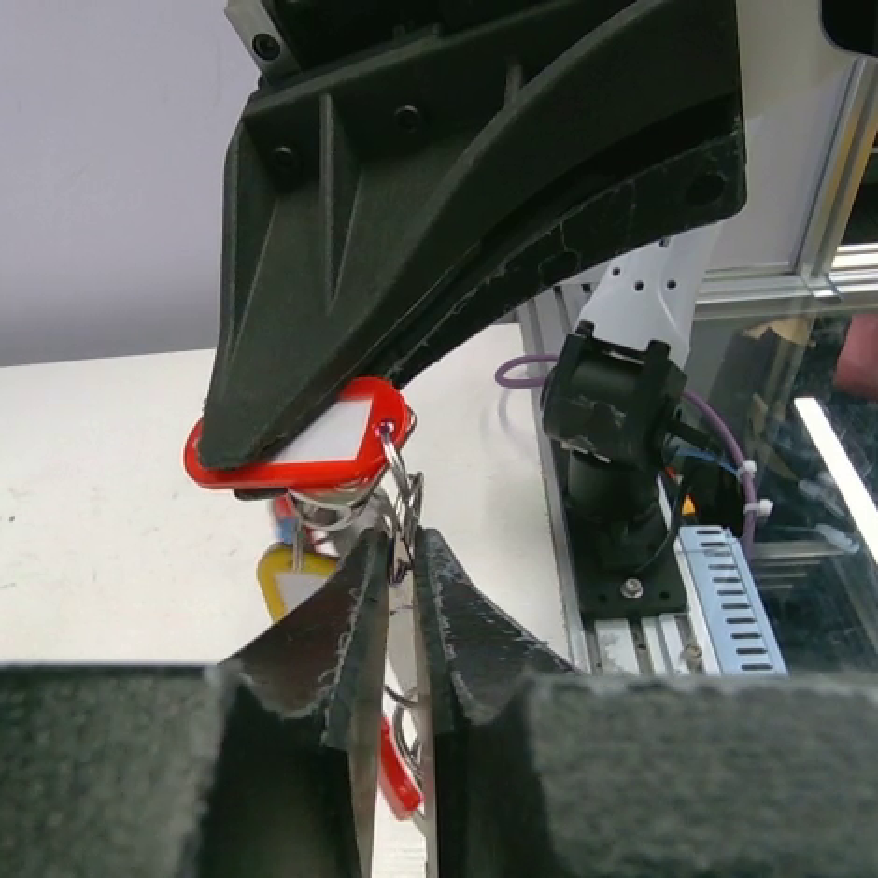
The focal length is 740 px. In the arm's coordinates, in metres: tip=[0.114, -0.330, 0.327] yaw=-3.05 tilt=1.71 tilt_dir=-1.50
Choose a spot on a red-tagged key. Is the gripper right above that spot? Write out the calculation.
Red-tagged key: pixel (335, 453)
Spot straight below the gripper: (404, 544)
Gap right in the picture ≈ -0.008 m
Gap up in the picture ≈ -0.002 m
Picture right, in the arm's axes = (cos(yaw), sin(yaw)) = (cos(-3.05), sin(-3.05)) = (-0.996, -0.091)
Picture up, in the arm's axes = (-sin(yaw), cos(yaw)) = (0.091, -0.996)
Move = gap right × picture right + gap up × picture up = -0.008 × (-0.996, -0.091) + (-0.002) × (0.091, -0.996) = (0.008, 0.003) m
New position = tip + move = (0.114, -0.330) + (0.008, 0.003) = (0.122, -0.327) m
Distance to move = √(0.008² + 0.003²) = 0.009 m
Lined up (within 0.02 m)? 0.009 < 0.02, so yes
